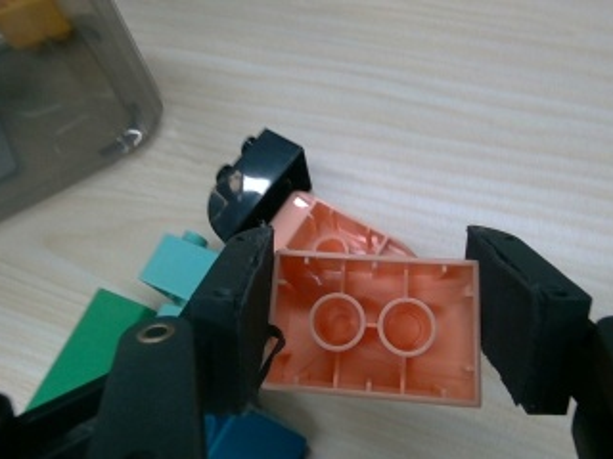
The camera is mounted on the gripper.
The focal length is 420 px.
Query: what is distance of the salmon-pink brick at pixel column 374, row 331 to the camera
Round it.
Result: I'd estimate 9 cm.
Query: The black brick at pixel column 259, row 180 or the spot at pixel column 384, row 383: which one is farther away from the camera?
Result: Farther: the black brick at pixel column 259, row 180
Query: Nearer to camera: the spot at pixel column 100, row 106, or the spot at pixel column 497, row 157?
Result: The spot at pixel column 497, row 157, I think.
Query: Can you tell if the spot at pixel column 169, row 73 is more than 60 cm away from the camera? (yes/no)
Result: no
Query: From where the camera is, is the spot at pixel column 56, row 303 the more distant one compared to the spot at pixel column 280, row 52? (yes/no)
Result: no
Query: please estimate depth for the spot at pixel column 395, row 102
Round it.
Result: The spot at pixel column 395, row 102 sits about 21 cm away.
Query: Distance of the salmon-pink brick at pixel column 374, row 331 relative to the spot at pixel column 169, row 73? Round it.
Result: Roughly 20 cm in a straight line.
